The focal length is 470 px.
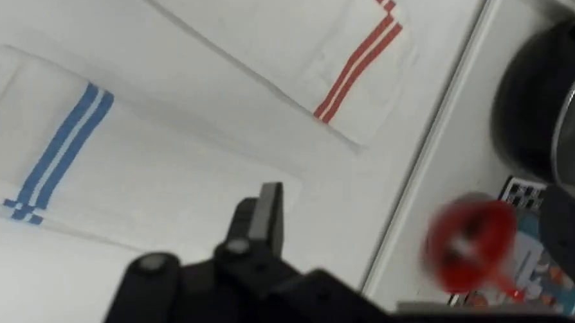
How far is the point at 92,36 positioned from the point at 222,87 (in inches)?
4.85

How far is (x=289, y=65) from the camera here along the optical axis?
49.4cm

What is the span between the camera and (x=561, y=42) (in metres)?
0.558

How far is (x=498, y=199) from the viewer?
699mm

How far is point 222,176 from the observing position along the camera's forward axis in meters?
0.513

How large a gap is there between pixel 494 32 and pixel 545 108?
0.370ft

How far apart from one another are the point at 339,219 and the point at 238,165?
0.173 metres

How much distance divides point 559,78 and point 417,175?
210 millimetres

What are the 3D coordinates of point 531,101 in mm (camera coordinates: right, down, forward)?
(312, -76, 581)

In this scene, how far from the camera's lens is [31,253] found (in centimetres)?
46.1

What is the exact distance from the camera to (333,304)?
90 millimetres

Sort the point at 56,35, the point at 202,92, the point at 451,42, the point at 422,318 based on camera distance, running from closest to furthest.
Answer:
the point at 422,318 < the point at 56,35 < the point at 202,92 < the point at 451,42

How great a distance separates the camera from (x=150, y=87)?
1.465 feet

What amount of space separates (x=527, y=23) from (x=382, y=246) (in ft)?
1.175

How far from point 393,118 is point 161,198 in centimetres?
29.3

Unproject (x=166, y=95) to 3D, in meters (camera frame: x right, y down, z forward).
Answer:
(-0.114, -0.063, 0.456)

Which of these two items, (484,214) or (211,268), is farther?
(484,214)

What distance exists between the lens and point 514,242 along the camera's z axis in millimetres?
658

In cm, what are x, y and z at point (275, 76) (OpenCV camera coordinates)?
(-1.2, -9.0, 49.4)

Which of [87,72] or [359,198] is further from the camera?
[359,198]

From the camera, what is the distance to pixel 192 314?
0.372 ft

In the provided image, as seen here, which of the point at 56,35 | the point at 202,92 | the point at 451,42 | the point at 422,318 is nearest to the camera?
the point at 422,318

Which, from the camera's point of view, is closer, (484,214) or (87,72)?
(87,72)
